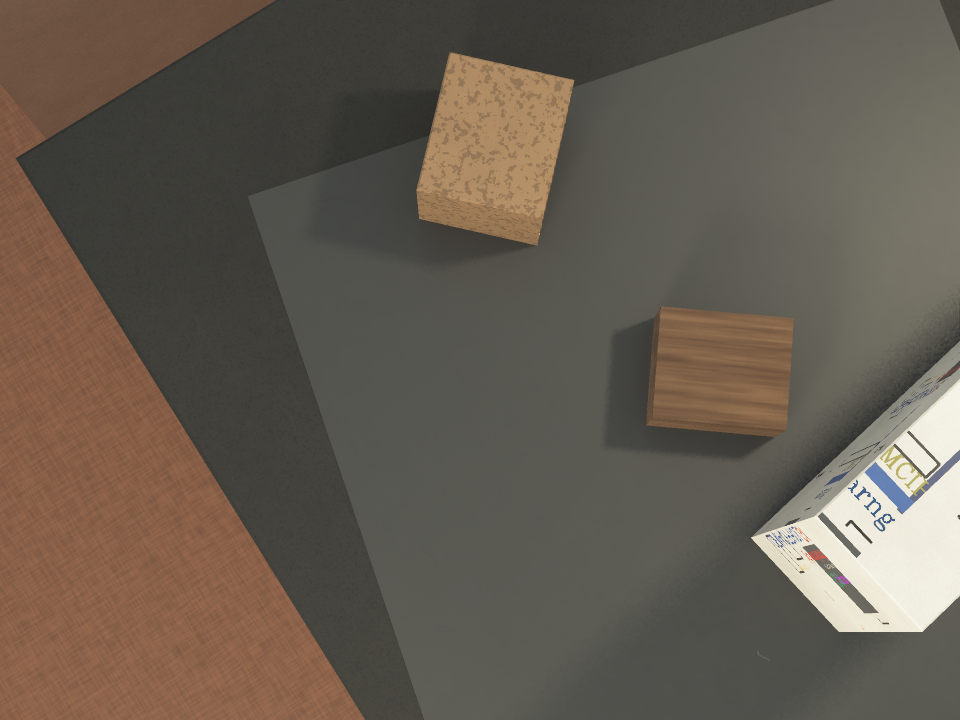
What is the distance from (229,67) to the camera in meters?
0.915

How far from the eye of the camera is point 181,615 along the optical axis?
1789mm

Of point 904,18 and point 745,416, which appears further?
point 904,18

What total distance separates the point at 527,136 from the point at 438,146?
0.134 feet

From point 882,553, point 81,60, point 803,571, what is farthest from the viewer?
point 81,60

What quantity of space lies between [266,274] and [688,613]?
25.9 cm

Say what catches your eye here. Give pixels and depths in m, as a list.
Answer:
- box [493, 148]: 0.848 m

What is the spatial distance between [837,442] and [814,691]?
4.66 inches

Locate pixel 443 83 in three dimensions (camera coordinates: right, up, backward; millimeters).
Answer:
(-17, 127, -852)

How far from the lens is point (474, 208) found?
0.854 meters

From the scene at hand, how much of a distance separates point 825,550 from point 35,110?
0.886m

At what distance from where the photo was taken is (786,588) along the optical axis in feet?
2.887

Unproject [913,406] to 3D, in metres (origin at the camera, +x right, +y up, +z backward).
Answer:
(0.185, -0.020, -0.792)

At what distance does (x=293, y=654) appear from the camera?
1785mm

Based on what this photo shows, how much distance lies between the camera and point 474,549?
0.881m

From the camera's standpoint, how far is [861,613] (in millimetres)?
794

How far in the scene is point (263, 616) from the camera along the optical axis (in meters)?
1.790

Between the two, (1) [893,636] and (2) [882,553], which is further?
(1) [893,636]
